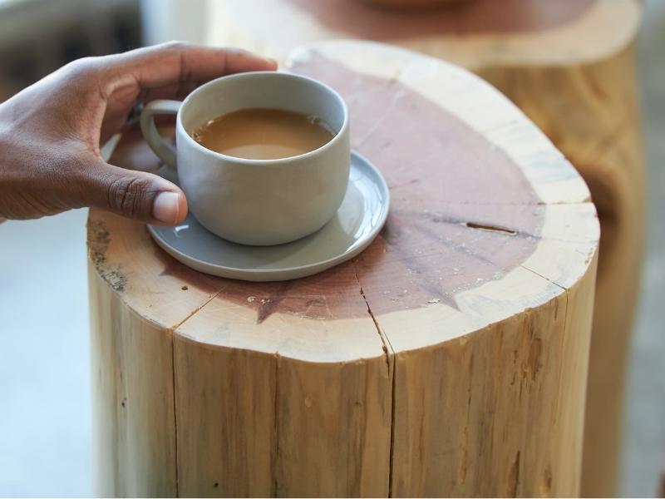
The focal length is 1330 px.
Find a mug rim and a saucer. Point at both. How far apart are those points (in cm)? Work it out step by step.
Mug rim: pixel (267, 160), depth ≈ 72.8 cm
Saucer: pixel (293, 254), depth ≈ 76.9 cm
Offset across the image ≈ 5.3 cm
Depth offset = 76.9 − 72.8 = 4.1 cm
Distance = √(offset across the image² + depth offset²) = √(5.3² + 4.1²) = 6.7 cm
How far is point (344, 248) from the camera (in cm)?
77.3
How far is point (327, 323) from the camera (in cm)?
73.3
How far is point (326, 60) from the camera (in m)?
0.97
